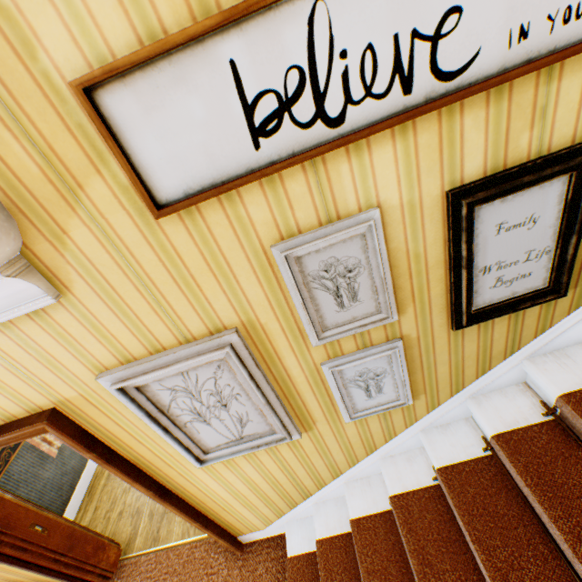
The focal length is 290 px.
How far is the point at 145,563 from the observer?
3037 mm

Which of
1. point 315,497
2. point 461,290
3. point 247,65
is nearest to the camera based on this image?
point 247,65

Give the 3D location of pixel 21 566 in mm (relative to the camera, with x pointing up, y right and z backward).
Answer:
(-2337, -2291, -2473)

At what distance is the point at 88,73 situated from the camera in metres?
0.79

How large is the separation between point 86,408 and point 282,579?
7.84 feet

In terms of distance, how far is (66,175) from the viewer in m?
0.97

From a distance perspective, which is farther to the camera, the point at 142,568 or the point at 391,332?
the point at 142,568

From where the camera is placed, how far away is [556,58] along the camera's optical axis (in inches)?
34.5

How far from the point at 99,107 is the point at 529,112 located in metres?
1.39

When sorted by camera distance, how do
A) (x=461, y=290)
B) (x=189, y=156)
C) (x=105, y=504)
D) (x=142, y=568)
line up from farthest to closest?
(x=105, y=504) → (x=142, y=568) → (x=461, y=290) → (x=189, y=156)

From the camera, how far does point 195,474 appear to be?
2.09 m

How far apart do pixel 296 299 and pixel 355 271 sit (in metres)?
0.29

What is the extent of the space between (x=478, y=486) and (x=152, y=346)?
6.57 ft

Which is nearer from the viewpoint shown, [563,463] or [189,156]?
[189,156]

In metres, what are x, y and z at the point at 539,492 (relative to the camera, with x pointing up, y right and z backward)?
(-0.99, 1.22, -1.43)

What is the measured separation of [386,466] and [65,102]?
2658 mm

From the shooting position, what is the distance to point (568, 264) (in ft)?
4.33

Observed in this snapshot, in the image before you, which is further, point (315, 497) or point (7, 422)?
point (315, 497)

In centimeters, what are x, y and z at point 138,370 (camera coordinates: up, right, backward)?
(-39, -75, -143)

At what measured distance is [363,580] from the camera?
190 cm

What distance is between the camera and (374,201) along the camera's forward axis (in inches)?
44.1

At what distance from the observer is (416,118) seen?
0.93m

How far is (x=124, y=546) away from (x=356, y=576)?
8.92 ft
